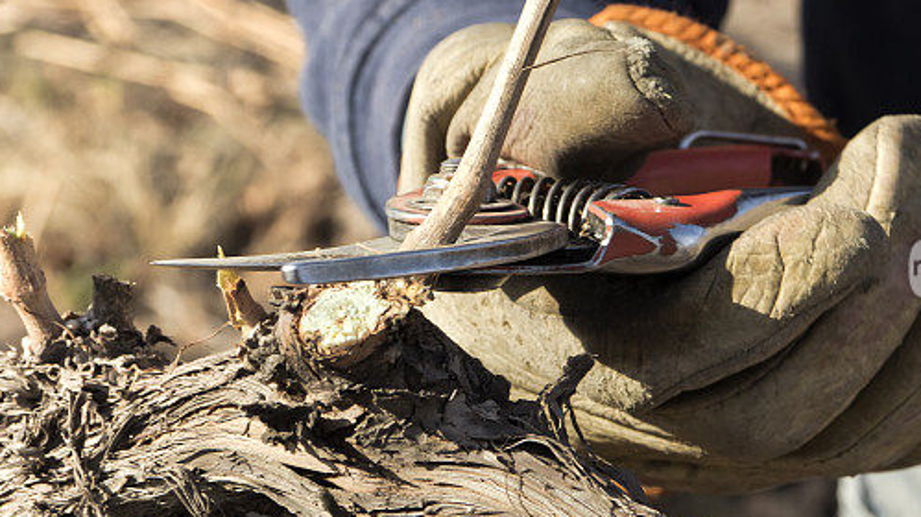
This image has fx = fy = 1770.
(1) Say the depth of the pruning shears at (643, 220). (in millimetres) Tell me briefly.
Solution: About 375 millimetres from the camera.
(2) What is the depth value of the shear spring at (560, 196)? (in millimetres) Tell me briefly.
Solution: Maybe 388 millimetres.
(3) Pick the nearer of the leather work glove at (761, 300) and the orange stitched glove cuff at (735, 63). Answer in a sentence.
Solution: I'd say the leather work glove.
